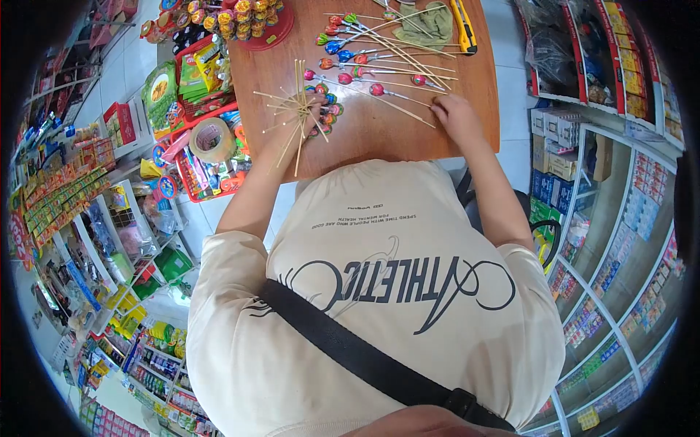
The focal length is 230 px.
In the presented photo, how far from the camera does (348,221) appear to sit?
0.748ft

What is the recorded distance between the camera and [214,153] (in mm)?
493

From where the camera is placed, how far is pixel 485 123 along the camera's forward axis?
1.417 feet

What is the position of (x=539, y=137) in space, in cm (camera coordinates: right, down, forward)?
(124.9, -46.6, 103.6)

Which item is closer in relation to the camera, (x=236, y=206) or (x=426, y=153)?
(x=236, y=206)

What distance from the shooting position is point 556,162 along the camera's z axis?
0.98 m

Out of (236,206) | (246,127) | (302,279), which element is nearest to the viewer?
(302,279)

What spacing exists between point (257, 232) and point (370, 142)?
0.29 metres

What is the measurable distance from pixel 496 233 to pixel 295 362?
355mm

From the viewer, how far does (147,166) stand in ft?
3.10

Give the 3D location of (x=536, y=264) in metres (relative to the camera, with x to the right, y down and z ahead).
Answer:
(0.250, 0.077, 0.218)

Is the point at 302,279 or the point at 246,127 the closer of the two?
the point at 302,279

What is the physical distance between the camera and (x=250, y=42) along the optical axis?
343 millimetres

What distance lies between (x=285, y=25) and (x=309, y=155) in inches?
11.77

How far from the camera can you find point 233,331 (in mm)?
142

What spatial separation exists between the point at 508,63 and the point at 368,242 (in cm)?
154.6

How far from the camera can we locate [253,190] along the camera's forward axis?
1.133ft

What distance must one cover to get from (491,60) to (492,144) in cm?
21.0

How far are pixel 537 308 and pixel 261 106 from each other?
1.801ft

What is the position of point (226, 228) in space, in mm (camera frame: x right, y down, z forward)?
(-211, 35, 337)

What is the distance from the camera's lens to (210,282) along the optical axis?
0.21 meters

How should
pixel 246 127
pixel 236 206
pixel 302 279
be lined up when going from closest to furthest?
pixel 302 279 < pixel 236 206 < pixel 246 127
